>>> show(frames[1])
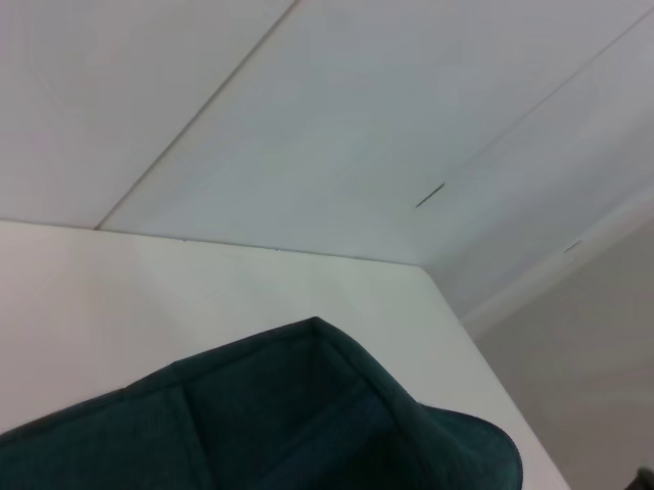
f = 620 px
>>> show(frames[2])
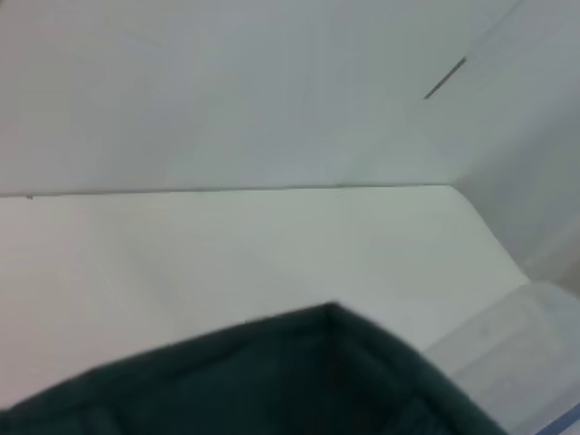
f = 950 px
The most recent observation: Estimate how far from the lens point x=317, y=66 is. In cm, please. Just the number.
55.8
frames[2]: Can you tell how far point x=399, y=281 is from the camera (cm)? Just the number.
71.3
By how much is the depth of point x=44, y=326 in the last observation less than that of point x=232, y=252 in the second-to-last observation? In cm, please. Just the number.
11.9
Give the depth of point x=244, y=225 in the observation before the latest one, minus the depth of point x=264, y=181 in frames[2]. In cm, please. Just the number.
-8.7
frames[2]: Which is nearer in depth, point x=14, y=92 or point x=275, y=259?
point x=14, y=92
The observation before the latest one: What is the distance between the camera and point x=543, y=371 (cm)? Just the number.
149.6
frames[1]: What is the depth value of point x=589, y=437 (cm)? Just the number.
144.4
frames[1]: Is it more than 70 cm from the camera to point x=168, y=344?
No
